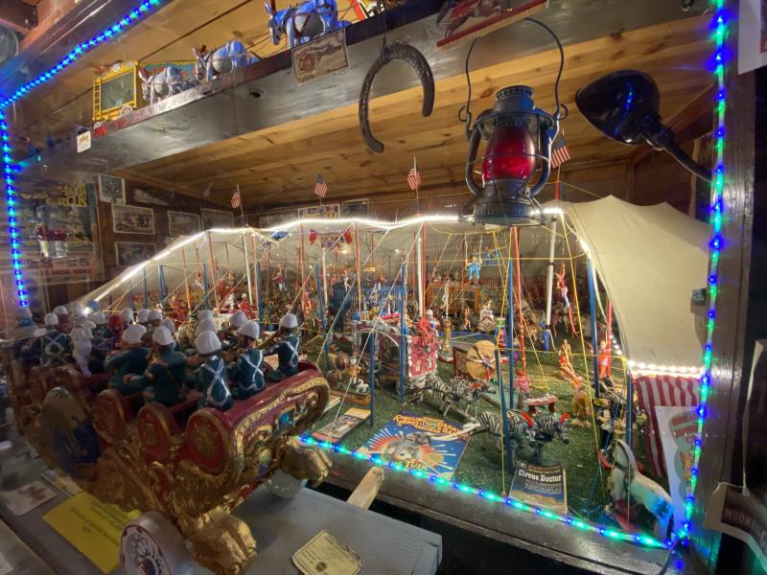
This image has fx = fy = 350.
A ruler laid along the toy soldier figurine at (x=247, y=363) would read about 12.1cm.
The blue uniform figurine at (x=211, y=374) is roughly 4.9cm across.
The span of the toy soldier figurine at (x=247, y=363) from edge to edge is 4.9cm.
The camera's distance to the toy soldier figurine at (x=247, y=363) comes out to 54.0cm.
